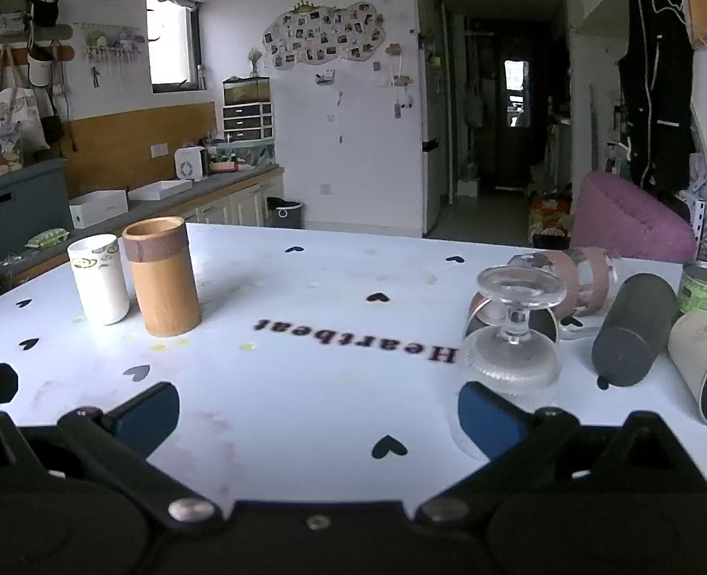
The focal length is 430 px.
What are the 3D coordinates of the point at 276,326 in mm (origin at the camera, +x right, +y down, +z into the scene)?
(-83, 43, 465)

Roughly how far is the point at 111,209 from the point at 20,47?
109.2cm

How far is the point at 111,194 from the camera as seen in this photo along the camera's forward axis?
1.887 meters

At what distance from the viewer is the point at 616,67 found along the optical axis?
198.9 centimetres

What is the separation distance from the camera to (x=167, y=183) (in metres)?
2.411

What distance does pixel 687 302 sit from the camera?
0.353m

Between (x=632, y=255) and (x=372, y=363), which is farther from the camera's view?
(x=632, y=255)

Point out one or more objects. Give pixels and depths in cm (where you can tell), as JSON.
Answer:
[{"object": "glass goblet", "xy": [514, 340]}, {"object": "dark cup", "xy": [632, 332], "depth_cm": 30.8}]

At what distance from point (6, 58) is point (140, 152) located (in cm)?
116.8

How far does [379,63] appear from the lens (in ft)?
8.734

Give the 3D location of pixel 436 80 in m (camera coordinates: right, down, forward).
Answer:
(0.665, -1.583, 3.033)

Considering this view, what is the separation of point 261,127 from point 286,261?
2655 millimetres

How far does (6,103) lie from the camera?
4.793 ft

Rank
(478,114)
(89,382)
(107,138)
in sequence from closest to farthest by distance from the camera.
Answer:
(89,382) → (107,138) → (478,114)

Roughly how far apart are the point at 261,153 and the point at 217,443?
3032mm

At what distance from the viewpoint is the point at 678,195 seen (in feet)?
2.664

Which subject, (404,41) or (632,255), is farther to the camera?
(404,41)

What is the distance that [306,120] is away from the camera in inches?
117.79
